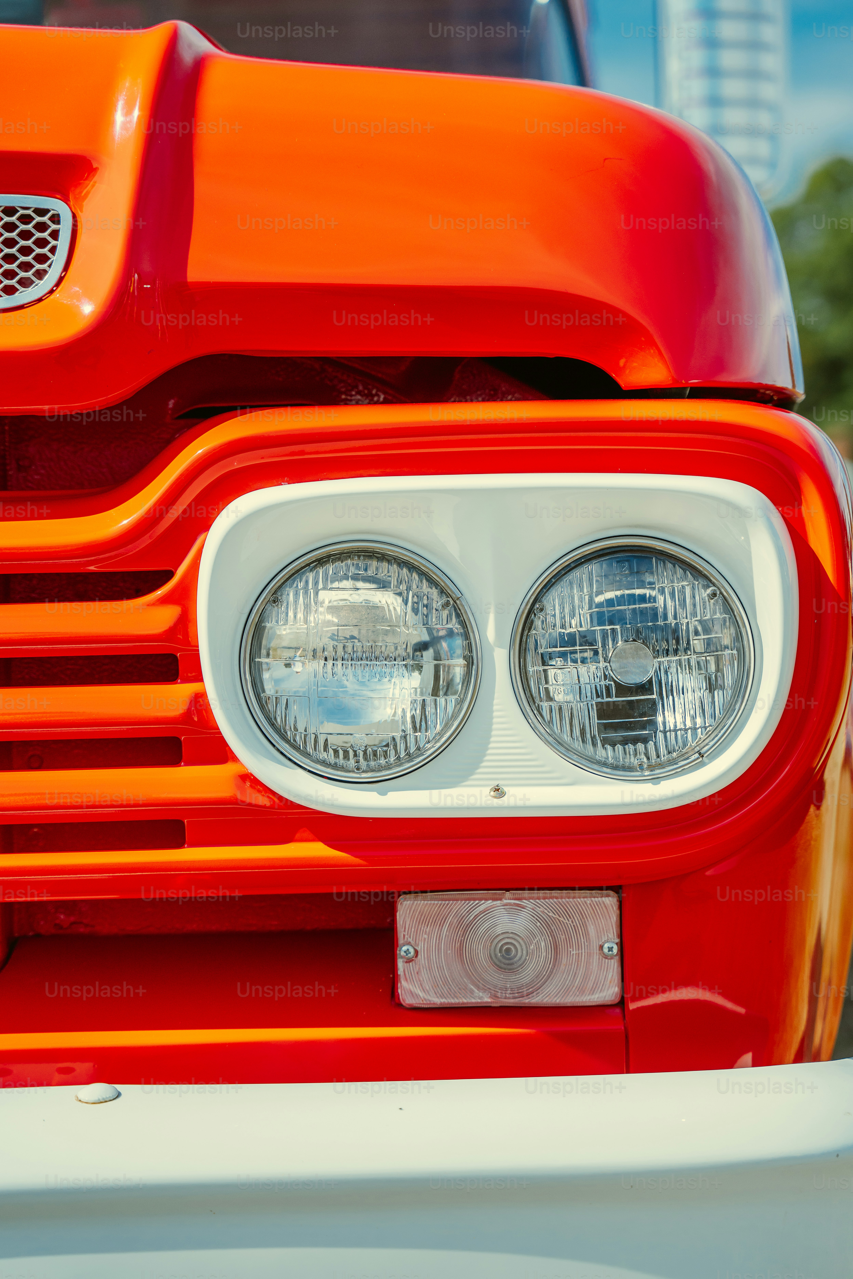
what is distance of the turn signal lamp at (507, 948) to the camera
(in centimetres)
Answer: 99.4 cm
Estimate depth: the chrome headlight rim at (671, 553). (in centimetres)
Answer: 96.0 cm
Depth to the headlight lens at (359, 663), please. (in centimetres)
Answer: 95.6 cm
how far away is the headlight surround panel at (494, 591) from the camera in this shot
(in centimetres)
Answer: 95.6 cm
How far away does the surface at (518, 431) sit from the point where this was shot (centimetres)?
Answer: 95.1 cm
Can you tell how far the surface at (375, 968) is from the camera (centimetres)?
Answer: 103.0 cm
